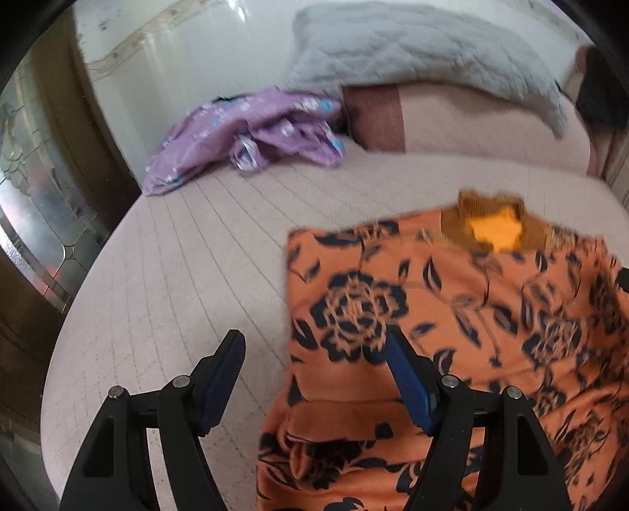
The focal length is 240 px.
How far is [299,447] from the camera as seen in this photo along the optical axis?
0.406 ft

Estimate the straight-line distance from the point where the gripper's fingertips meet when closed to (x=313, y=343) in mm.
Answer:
38

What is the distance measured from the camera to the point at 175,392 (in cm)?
6.5

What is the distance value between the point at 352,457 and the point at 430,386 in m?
0.094

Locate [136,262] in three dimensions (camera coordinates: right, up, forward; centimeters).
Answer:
(-27.8, 1.2, 30.5)

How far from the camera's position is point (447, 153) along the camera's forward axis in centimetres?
41.6

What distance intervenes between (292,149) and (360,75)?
0.194 metres

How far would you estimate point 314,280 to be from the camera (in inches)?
7.83

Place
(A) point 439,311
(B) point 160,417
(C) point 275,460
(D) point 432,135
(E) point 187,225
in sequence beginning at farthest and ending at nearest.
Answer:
(D) point 432,135 → (E) point 187,225 → (A) point 439,311 → (C) point 275,460 → (B) point 160,417

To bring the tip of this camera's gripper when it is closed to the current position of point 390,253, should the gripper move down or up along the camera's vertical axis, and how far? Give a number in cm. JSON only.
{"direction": "up", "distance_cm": 5.0}

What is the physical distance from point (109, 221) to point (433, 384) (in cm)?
98.1

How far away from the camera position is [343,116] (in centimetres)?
44.8

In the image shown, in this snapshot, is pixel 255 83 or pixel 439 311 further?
pixel 255 83

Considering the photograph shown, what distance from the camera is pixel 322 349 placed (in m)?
0.161

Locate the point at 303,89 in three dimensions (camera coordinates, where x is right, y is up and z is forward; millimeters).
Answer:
(-18, 326, 347)

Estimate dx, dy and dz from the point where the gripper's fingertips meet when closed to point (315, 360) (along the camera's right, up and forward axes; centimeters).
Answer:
(0.1, -2.7, 2.5)

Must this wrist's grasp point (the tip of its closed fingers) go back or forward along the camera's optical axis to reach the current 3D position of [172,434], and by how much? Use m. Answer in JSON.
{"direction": "back", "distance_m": 0.083}

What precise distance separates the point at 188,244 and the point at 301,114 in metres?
0.285

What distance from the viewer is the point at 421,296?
0.187 m

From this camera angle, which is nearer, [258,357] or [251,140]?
[258,357]

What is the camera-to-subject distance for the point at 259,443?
13.2 cm

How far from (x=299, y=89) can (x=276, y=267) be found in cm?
33.9

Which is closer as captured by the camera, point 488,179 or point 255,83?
point 488,179

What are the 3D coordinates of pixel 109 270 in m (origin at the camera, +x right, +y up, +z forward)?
(-0.359, -0.001, 0.312)

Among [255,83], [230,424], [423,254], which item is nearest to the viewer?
[230,424]

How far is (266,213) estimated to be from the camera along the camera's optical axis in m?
0.319

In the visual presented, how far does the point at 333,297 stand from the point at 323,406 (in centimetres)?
8.4
